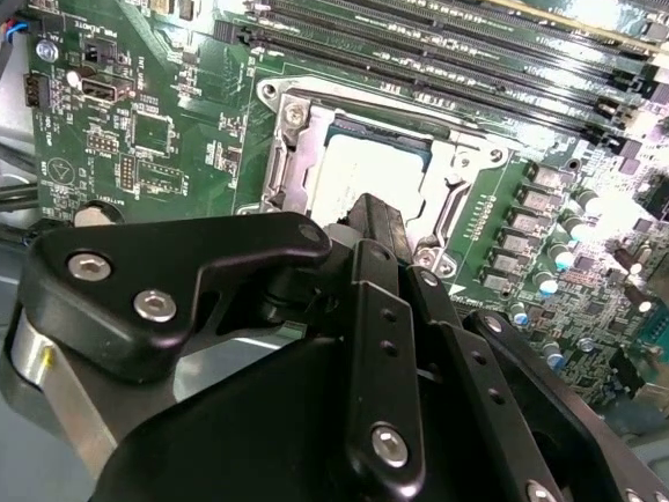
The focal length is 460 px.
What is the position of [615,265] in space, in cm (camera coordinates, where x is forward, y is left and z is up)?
(20.7, -12.9, -0.7)

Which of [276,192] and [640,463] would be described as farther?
[276,192]

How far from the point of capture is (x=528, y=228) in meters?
0.194

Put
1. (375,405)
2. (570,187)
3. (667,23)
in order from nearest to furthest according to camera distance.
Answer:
(375,405) < (667,23) < (570,187)

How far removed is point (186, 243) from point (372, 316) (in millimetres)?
39

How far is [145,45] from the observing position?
17.7cm

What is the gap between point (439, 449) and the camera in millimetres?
78

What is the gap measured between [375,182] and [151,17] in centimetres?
10.6

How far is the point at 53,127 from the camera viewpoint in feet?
0.646

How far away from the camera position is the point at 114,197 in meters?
0.210

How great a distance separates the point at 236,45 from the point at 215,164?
0.163 feet

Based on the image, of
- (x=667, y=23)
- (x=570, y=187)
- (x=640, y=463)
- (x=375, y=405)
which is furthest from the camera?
(x=570, y=187)

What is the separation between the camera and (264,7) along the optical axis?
6.41 inches

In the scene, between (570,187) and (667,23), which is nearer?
(667,23)

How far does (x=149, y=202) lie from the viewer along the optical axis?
0.210 metres

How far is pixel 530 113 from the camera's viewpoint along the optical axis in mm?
176

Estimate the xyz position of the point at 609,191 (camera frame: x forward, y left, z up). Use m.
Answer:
(0.190, -0.116, 0.025)

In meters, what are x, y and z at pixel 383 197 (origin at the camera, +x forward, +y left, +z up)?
(0.192, -0.021, 0.022)

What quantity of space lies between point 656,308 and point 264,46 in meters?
0.212

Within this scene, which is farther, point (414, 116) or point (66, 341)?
point (414, 116)

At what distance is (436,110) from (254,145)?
0.076 metres

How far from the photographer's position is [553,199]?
0.193 metres
